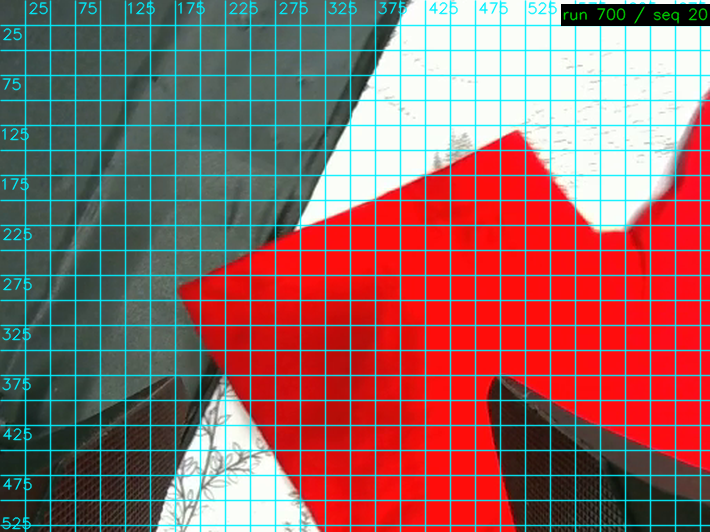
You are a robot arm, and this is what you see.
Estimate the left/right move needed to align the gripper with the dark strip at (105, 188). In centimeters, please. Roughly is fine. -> Left 8 centimeters
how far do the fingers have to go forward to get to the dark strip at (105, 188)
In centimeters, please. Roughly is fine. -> Roughly 7 centimeters
